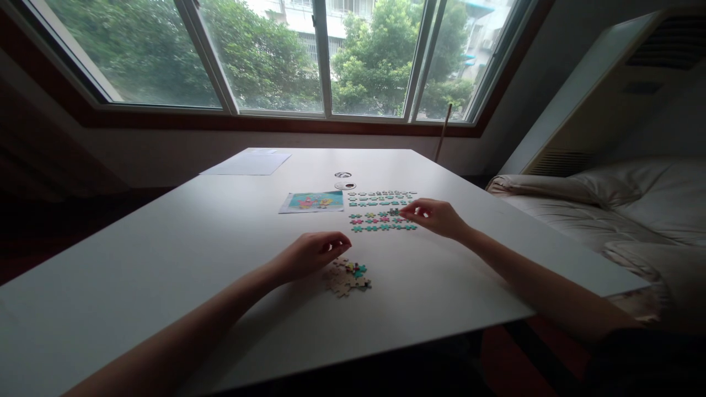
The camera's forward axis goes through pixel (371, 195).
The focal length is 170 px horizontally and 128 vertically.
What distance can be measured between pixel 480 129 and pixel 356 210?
6.975ft

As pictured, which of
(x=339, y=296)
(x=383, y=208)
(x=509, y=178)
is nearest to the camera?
(x=339, y=296)

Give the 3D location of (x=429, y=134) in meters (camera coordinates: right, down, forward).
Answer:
(0.576, -0.801, 1.685)

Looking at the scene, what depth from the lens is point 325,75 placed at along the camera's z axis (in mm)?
1230

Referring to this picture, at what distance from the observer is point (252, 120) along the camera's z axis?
1.314 m

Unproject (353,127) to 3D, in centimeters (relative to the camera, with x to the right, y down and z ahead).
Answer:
(-15.0, -78.0, 147.1)

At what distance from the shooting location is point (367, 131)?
1.532m

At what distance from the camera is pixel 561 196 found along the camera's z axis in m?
1.281

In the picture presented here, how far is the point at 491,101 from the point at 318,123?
166.3 cm

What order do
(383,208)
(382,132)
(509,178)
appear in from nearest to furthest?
(383,208) < (509,178) < (382,132)

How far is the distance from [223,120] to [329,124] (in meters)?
0.784

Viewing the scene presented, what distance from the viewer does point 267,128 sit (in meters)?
1.388

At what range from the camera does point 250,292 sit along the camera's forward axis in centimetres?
18.3

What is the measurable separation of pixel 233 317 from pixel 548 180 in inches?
77.77

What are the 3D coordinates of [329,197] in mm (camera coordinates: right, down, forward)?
(-116, 8, 468)

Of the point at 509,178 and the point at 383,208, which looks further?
the point at 509,178

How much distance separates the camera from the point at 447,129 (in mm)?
1681

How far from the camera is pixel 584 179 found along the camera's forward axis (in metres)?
1.394

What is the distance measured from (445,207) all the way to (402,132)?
157.3 cm

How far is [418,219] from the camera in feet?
0.924

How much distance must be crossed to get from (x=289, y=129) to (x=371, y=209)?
1452 mm

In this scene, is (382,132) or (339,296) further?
(382,132)
